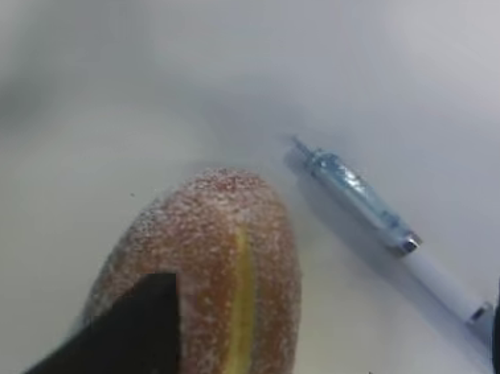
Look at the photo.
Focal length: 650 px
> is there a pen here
yes
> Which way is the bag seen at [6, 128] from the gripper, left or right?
no bag visible
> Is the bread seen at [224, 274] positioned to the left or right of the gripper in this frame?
left
